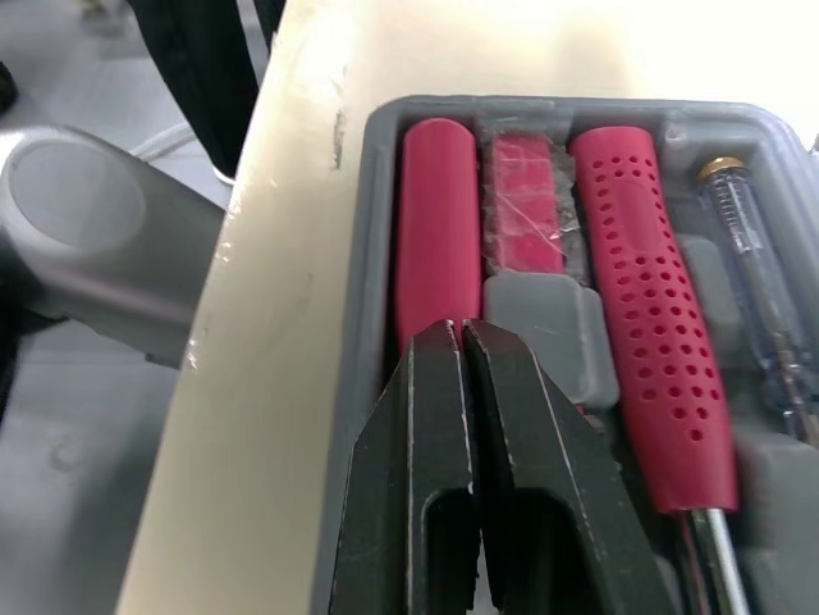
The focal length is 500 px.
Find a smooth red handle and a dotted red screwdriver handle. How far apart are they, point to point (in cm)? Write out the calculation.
Smooth red handle: at (435, 218), depth ≈ 12.1 cm
Dotted red screwdriver handle: at (648, 308), depth ≈ 10.8 cm
Difference across the image ≈ 5.0 cm
Depth difference = 12.1 - 10.8 = 1.3 cm
Straight-line distance = √(difference across the image² + depth difference²) = √(5.0² + 1.3²) = 5.2 cm
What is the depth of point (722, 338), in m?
0.111
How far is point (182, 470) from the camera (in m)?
0.116
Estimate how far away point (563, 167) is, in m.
0.130
